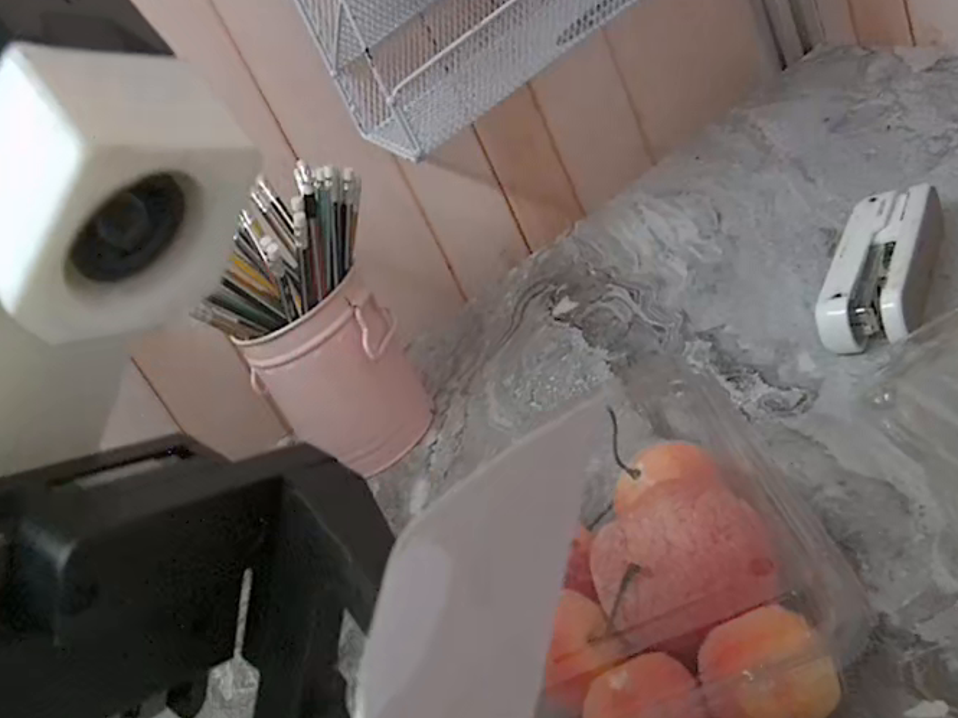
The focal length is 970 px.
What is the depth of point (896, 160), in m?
0.589
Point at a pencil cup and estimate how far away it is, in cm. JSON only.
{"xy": [333, 369], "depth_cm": 60.8}
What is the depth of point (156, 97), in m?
0.117
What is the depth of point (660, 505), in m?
0.379
